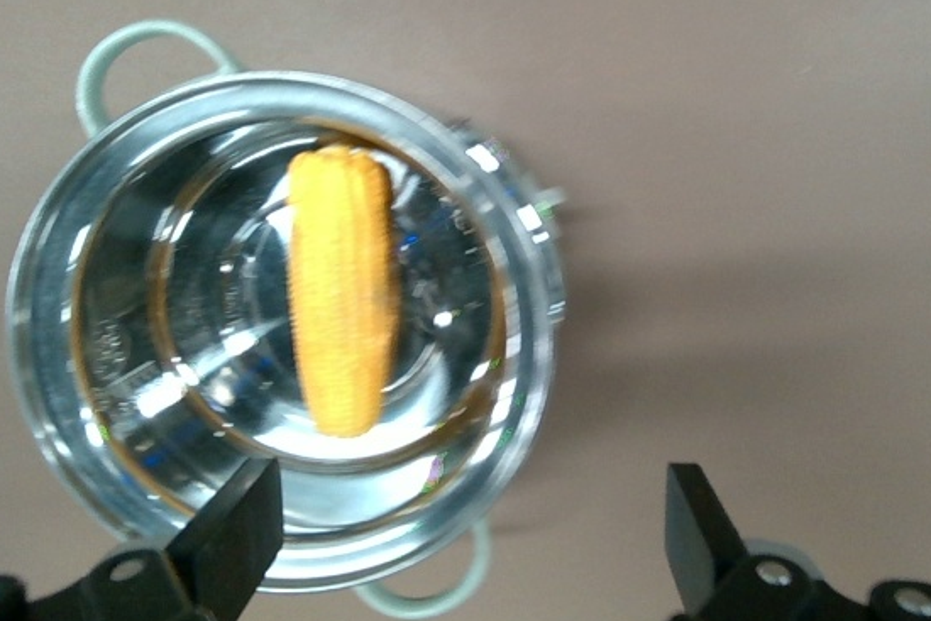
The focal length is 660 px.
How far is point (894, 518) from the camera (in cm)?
45.9
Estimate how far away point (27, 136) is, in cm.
41.0
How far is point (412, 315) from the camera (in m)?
0.378
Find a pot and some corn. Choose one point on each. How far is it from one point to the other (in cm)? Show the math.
Pot: at (530, 271), depth ≈ 26.8 cm
Corn: at (342, 290), depth ≈ 32.6 cm
Gap across the image ≈ 9.4 cm
Depth gap = 32.6 − 26.8 = 5.8 cm
Distance = √(gap across the image² + depth gap²) = √(9.4² + 5.8²) = 11.0 cm
